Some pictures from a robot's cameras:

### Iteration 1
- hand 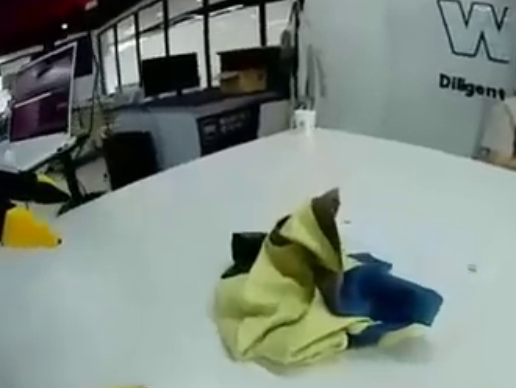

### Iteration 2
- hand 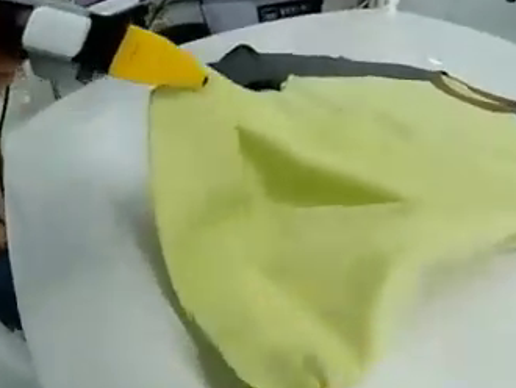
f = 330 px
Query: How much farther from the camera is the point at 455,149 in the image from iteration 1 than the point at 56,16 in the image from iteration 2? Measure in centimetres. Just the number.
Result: 209
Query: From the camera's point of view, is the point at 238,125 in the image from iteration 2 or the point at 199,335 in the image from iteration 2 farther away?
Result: point at 238,125 in the image from iteration 2
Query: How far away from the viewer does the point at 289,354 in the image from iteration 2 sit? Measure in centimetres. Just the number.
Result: 12
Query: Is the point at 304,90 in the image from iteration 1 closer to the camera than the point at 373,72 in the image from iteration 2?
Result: no
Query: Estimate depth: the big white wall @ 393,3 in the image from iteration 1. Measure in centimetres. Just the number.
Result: 216
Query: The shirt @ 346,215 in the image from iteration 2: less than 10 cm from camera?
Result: no
